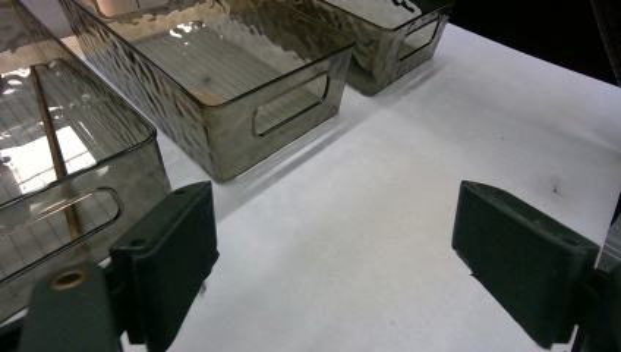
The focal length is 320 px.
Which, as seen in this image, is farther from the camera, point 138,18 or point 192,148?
point 138,18

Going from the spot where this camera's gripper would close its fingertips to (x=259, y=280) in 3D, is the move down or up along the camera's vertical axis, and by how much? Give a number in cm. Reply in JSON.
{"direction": "down", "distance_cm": 6.1}

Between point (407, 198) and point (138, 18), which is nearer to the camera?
point (407, 198)

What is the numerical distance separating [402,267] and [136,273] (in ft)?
0.636

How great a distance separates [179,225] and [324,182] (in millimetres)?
198

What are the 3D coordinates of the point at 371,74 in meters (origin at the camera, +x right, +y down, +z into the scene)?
(0.065, -0.109, 0.339)

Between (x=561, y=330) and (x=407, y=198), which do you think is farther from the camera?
(x=407, y=198)

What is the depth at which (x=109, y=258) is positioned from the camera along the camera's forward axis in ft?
0.659

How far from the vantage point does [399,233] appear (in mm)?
241

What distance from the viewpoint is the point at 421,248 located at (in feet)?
0.771

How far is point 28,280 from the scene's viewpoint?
169 millimetres

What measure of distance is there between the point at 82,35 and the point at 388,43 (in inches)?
11.93

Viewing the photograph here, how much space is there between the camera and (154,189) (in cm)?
19.9

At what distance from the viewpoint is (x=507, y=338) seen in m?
0.198

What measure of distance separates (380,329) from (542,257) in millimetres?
149

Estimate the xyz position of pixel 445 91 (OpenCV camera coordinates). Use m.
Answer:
(0.163, -0.102, 0.381)

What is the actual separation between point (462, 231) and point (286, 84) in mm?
175

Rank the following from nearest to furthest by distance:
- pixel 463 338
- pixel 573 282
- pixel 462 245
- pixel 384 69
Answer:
pixel 573 282 → pixel 462 245 → pixel 463 338 → pixel 384 69

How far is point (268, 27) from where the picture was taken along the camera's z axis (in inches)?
13.47

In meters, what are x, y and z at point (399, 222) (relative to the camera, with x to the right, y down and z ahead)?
(0.069, 0.036, 0.248)

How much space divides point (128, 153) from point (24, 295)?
0.319 feet

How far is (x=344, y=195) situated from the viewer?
0.260m

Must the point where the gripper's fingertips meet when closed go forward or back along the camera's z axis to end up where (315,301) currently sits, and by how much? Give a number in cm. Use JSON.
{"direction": "forward", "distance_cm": 8.8}

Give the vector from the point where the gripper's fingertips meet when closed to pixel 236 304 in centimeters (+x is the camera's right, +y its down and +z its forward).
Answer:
(-5.5, 7.1, 8.2)

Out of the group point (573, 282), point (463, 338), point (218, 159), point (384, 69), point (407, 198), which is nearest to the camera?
point (573, 282)

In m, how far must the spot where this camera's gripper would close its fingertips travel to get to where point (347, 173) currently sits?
0.165

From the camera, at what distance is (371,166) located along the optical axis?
28.5cm
